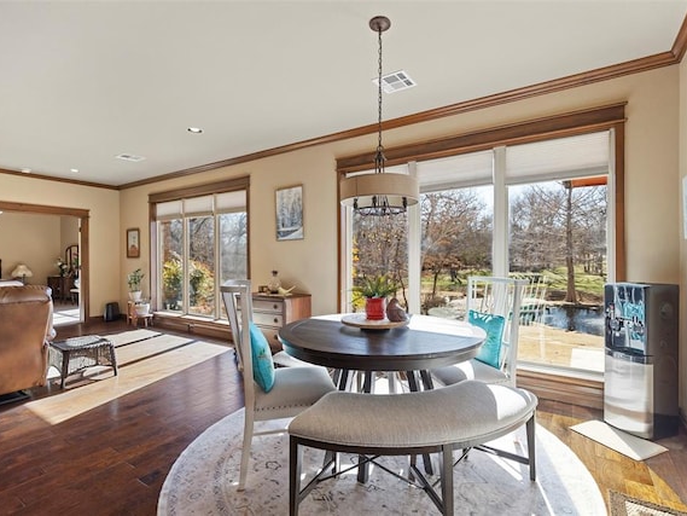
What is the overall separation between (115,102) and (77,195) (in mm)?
4475

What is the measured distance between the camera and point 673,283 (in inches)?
102

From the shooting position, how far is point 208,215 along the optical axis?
6.14 m

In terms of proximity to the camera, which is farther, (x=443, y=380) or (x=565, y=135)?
(x=565, y=135)

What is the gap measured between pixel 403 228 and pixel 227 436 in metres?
2.56

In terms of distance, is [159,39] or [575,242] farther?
[575,242]

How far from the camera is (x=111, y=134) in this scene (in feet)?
14.8

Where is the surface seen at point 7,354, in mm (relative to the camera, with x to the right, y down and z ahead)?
(-2808, 810, 3240)

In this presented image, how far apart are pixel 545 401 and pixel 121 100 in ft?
15.1

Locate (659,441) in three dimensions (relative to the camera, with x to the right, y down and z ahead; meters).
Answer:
(2.05, 1.19, 2.32)

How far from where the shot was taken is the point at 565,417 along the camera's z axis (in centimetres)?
273

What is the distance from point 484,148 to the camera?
344 centimetres

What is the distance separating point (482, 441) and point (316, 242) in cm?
338

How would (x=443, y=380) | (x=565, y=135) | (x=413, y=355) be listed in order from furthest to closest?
(x=565, y=135) > (x=443, y=380) > (x=413, y=355)

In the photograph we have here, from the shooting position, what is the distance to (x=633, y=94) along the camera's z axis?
9.05 ft

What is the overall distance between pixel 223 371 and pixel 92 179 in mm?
5134

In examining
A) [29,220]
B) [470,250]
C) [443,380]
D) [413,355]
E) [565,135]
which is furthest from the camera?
[29,220]

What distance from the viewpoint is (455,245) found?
3.68 meters

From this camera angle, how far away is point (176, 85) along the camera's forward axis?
10.4 ft

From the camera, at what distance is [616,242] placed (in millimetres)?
2806

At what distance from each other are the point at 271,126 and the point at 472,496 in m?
3.85

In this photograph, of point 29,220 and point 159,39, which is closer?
point 159,39

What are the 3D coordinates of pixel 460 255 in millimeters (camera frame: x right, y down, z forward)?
(1173, -24, 3650)
